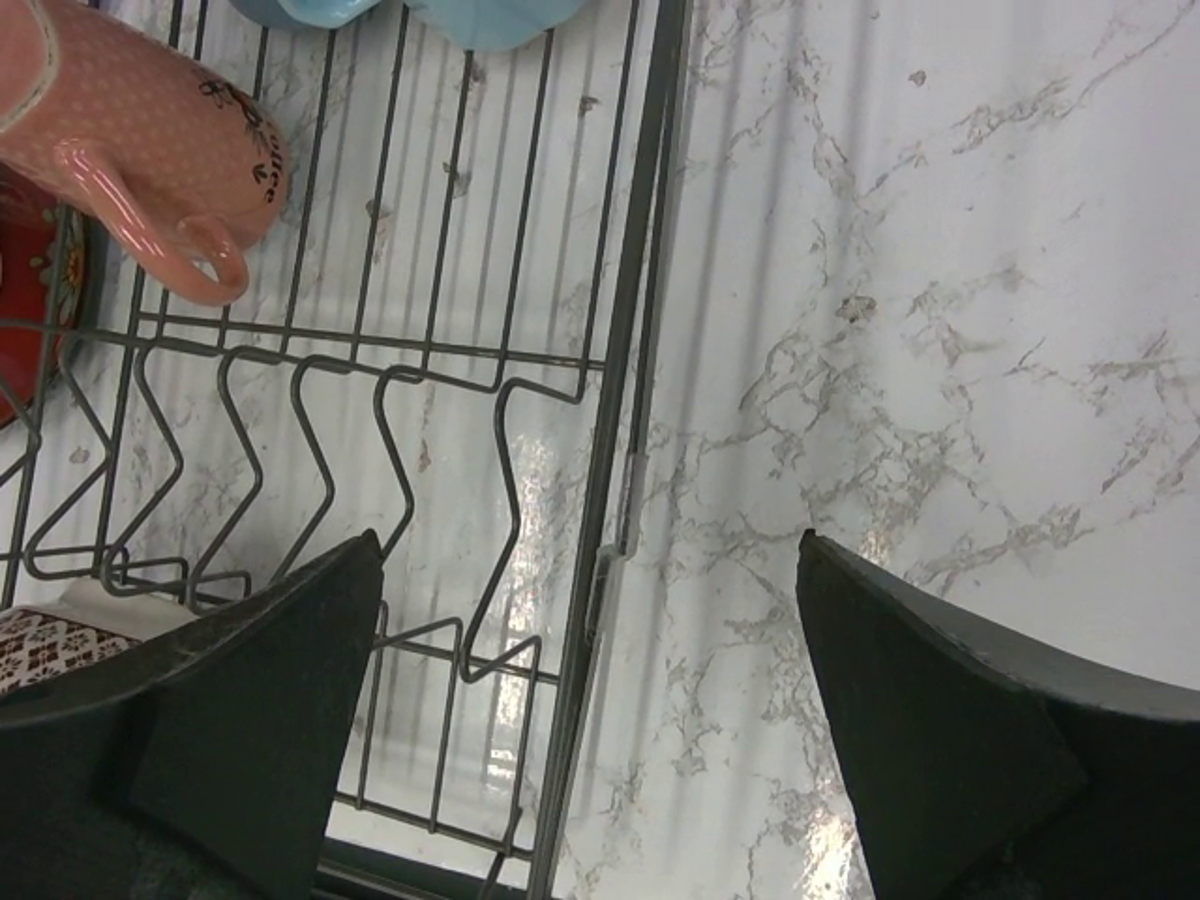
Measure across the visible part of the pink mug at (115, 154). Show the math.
Physical size ≈ 6.2 cm
Edge pixels: (76, 207), (188, 59)
Apparent size = √((188 − 76)² + (207 − 59)²) = 186 px
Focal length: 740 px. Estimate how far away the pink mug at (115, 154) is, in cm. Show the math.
Distance = focal length × physical size / apparent size = 740 × 6.2 / 186 = 24.7 cm
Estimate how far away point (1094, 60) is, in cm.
23.9
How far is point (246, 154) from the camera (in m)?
0.260
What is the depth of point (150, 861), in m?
0.073
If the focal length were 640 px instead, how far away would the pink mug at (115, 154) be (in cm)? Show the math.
Distance = focal length × physical size / apparent size = 640 × 6.2 / 186 = 21.3 cm
